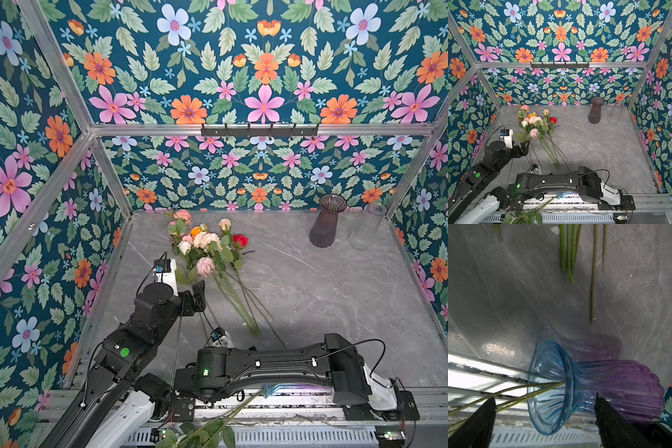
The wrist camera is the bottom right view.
How far does the blue-purple vase at (619, 382) sit to either side of the jaws (centimeters)? Answer: 11.3 cm right
How far is the blue-purple vase at (619, 382) in front of your fingers, counting only the gripper's forward direction (centimeters)? Answer: approximately 7.4 cm
